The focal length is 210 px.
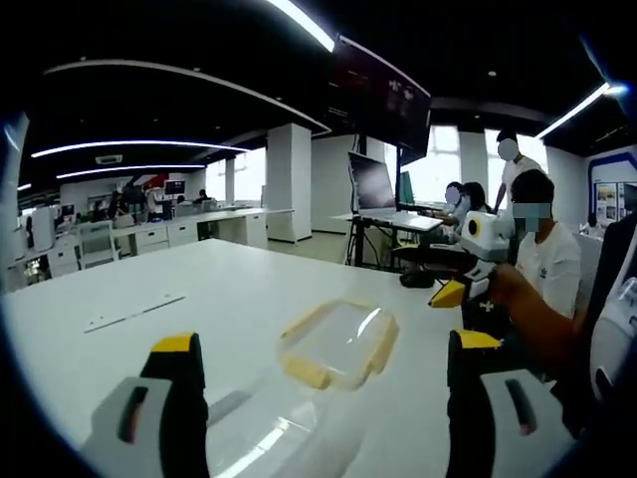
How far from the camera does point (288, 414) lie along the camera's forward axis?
0.169 metres

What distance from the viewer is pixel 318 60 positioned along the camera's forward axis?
2.046 metres

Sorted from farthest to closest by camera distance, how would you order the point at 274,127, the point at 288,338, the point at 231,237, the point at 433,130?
the point at 274,127 → the point at 433,130 → the point at 231,237 → the point at 288,338

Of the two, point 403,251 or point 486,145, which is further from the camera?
point 486,145

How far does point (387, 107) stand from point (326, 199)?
4492mm

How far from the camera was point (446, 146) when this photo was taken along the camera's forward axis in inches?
144.05

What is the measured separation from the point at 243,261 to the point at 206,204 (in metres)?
4.341

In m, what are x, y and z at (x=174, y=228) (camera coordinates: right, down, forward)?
(-1.692, -0.111, 1.947)

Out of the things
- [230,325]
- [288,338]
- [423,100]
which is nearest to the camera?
[288,338]

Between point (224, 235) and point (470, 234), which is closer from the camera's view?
point (470, 234)

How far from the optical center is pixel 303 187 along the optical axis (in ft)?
14.833

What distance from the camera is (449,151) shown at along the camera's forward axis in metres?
3.654

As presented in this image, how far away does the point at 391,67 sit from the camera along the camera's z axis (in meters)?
0.618

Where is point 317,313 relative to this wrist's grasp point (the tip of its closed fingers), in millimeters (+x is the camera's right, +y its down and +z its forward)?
(-10, 93, 261)

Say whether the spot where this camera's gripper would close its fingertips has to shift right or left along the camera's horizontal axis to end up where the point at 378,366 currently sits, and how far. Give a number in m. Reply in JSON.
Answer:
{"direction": "right", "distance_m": 0.078}

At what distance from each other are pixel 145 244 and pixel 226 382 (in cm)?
227.0

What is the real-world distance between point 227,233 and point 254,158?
3255 millimetres

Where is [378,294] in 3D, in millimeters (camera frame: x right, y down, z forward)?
(131, 133, 476)

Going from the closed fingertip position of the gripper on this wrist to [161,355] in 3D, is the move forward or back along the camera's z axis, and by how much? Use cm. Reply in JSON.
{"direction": "back", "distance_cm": 6.4}

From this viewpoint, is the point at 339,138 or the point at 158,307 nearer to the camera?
the point at 158,307

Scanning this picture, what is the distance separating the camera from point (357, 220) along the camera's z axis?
725 millimetres

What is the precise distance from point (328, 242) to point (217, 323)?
4146 millimetres

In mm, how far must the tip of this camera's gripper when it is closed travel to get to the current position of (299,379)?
169

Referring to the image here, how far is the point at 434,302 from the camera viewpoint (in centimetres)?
19.5

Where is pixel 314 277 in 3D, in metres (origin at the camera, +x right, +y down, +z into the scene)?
(-0.027, 0.109, 0.583)

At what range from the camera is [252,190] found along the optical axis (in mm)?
5626

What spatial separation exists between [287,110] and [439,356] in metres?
4.392
